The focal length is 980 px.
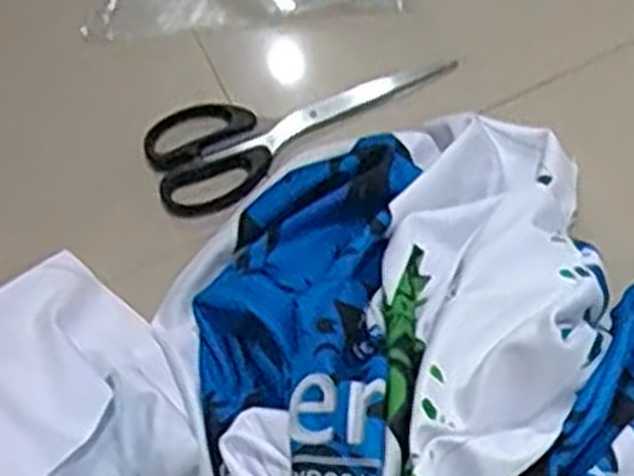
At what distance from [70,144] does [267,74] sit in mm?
366

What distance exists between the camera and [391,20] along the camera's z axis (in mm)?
701

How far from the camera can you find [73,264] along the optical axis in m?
0.614

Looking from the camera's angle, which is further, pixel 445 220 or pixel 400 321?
pixel 445 220

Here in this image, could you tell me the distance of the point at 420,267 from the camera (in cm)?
55.4

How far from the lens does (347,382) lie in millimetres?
465

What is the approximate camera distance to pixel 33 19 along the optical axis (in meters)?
0.880

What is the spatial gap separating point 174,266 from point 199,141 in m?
0.087

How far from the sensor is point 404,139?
2.061 feet

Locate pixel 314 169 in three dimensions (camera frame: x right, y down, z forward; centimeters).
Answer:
(0.0, -4.0, 59.9)

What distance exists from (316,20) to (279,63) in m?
0.039

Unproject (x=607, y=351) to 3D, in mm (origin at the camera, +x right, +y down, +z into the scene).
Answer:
(149, 58, 489)

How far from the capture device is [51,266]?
2.012ft

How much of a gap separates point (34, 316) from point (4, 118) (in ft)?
1.376

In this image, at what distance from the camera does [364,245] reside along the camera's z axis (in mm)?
554

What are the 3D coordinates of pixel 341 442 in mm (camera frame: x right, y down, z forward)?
(12, 97, 456)

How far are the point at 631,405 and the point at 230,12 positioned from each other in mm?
453

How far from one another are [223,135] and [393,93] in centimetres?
11.6

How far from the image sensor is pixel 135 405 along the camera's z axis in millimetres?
542
